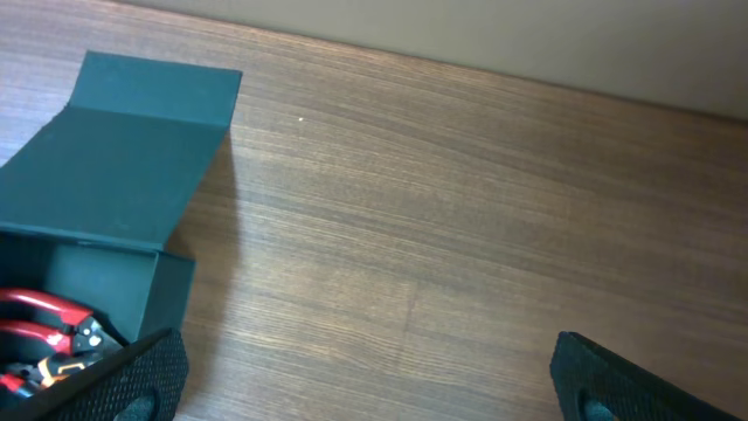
<question>how far do the fingers have to go forward to get to the red pliers at (x=82, y=337)
Reply in plain English.</question>
<answer>In the pointing direction, the distance still to close between the jaws and the red pliers at (x=82, y=337) is 0.22 meters.</answer>
<question>How far to the side of the end effector does the red pliers at (x=82, y=337) lie? Reply in plain English.</question>
<answer>The lateral move that lines the hand up with the red pliers at (x=82, y=337) is 0.30 meters to the left.</answer>
